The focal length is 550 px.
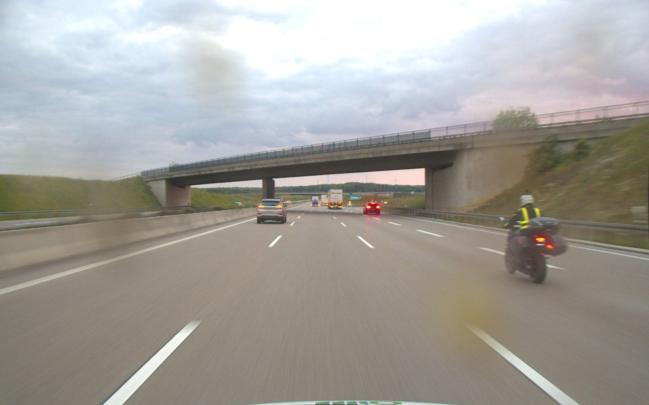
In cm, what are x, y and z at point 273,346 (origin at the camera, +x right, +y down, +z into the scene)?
(-59, 148, 575)

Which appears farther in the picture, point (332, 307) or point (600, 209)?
point (600, 209)

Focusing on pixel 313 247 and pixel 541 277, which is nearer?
pixel 541 277

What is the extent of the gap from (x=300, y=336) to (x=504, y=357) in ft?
7.10

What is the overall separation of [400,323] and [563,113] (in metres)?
42.8

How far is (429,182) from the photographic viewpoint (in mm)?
68885

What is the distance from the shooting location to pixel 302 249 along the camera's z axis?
55.5 ft

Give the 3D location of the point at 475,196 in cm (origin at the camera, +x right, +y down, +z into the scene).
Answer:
(1373, -22, 5132)

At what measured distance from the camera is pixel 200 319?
6854mm

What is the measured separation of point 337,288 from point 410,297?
1.37 meters

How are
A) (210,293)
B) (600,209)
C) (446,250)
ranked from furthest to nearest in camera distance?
(600,209) → (446,250) → (210,293)

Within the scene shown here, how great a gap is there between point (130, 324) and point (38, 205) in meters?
61.9

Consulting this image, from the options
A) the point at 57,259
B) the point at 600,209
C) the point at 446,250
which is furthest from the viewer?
the point at 600,209

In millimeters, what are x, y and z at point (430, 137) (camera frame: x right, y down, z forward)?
(10196, -5973, 55170)

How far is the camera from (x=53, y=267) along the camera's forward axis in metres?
11.9

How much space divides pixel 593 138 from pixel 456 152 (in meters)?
14.8

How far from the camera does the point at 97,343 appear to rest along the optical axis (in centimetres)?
567

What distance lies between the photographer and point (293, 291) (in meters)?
9.20

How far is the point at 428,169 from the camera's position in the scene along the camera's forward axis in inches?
2753

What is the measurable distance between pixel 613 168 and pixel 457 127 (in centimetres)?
2085

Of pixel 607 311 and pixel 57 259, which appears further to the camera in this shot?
pixel 57 259

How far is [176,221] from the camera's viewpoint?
1002 inches

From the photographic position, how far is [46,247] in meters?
13.1
